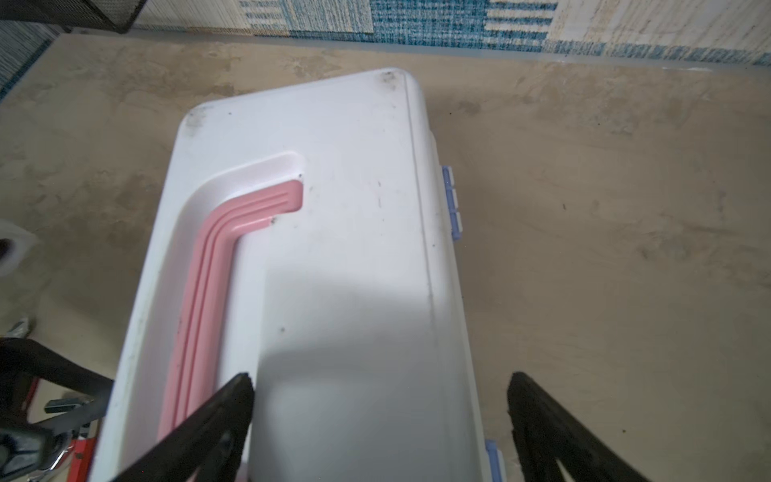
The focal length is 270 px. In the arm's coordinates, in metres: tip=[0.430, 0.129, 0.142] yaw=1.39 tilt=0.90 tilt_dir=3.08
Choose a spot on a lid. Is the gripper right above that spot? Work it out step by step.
Lid: pixel (354, 209)
Spot straight below the gripper: (378, 393)
Error right in the image ≈ -0.007 m
Error up in the image ≈ 0.063 m
Image right, in the arm's axes = (cos(yaw), sin(yaw)) = (cos(1.39), sin(1.39)) = (0.180, 0.984)
Image up, in the arm's axes = (-sin(yaw), cos(yaw)) = (-0.984, 0.180)
Move = error right · image right + error up · image up = -0.007 · (0.180, 0.984) + 0.063 · (-0.984, 0.180) = (-0.063, 0.004) m
New position = tip + move = (0.430, 0.129) + (-0.063, 0.004) = (0.367, 0.133) m
Distance to move = √((-0.063)² + 0.004²) = 0.063 m
Lined up (within 0.02 m)? 0.063 ≥ 0.02, so no
